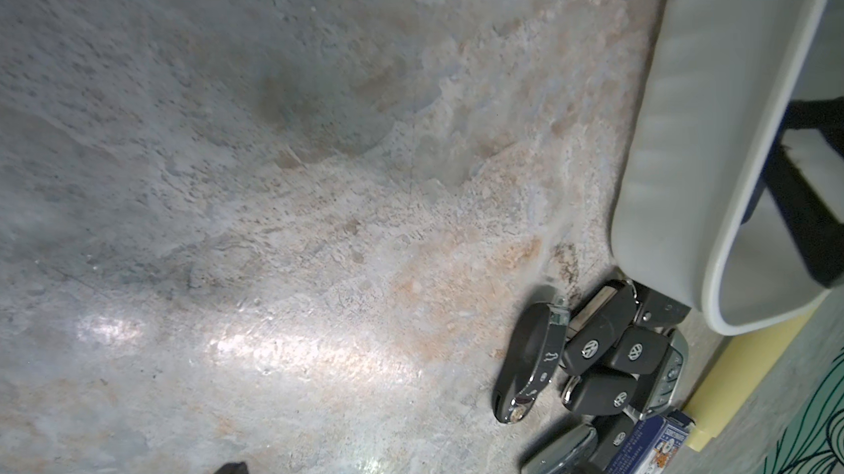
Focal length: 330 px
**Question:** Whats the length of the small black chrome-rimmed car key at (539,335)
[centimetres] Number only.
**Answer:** 7.6

